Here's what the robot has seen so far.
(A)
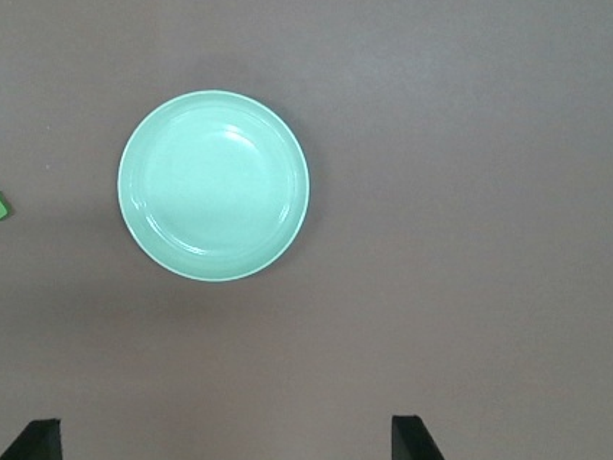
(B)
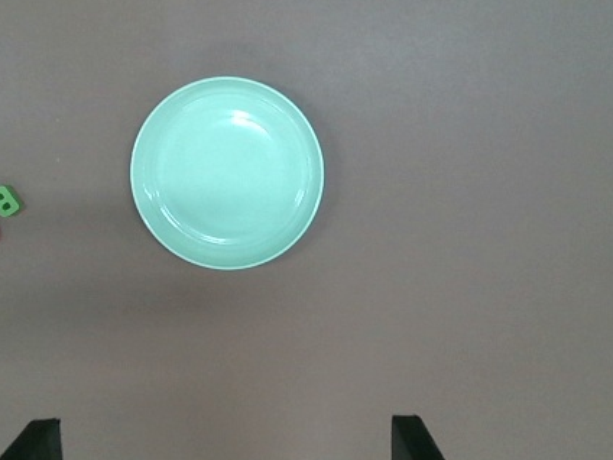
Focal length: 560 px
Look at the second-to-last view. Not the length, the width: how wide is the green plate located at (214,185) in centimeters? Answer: 19.9 cm
